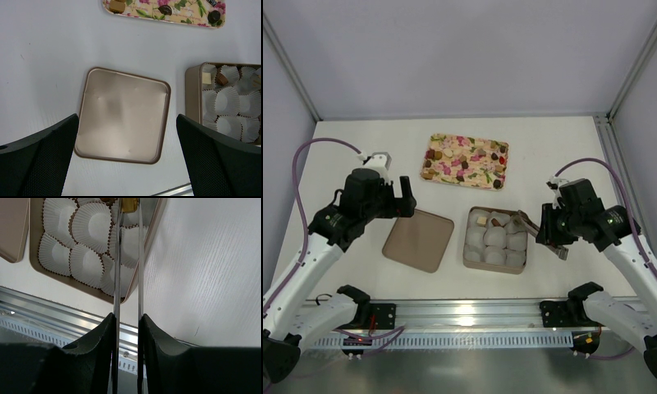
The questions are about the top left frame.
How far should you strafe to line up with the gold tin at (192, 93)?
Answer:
right: 13.9 centimeters
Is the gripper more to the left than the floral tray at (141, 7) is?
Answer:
yes
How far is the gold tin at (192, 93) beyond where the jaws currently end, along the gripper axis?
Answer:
14.9 centimeters
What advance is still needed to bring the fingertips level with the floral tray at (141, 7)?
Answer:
29.8 centimeters
